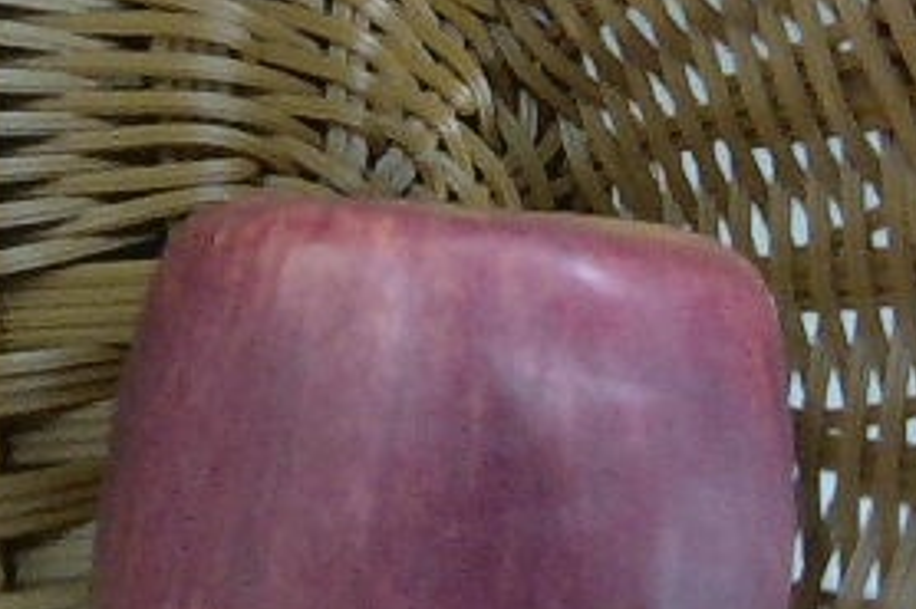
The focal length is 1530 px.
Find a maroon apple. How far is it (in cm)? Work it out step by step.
Position in the image: (449, 508)
Opposite edges: (99, 517), (789, 571)
Span in the image = √((789 - 99)² + (571 - 517)²) = 692 px
Actual span ≈ 7.1 cm
Distance = focal length × actual span / span in the image = 1530 × 7.1 / 692 = 15.7 cm
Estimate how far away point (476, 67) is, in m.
0.217
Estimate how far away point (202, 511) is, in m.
0.149
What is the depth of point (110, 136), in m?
0.199
